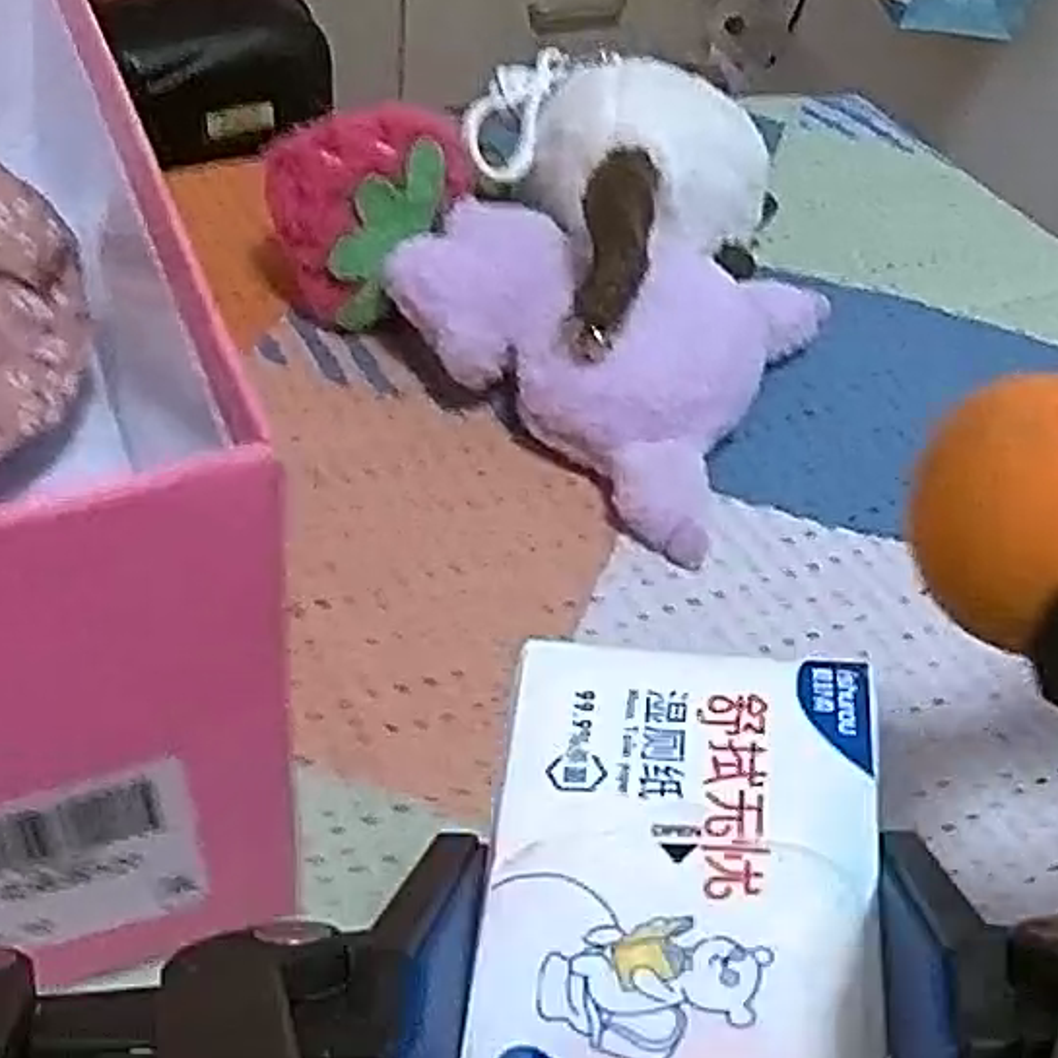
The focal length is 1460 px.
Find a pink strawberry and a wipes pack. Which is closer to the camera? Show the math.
Pink strawberry: at (348, 216), depth ≈ 38.7 cm
Wipes pack: at (678, 925), depth ≈ 14.1 cm
Compare the depths: 14.1 < 38.7
Answer: wipes pack
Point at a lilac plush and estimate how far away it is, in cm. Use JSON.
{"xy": [629, 342], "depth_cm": 35.8}
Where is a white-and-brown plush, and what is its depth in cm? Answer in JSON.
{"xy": [649, 167], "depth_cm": 37.7}
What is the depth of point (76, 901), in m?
0.22
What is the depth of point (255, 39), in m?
0.91
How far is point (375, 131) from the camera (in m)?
0.39
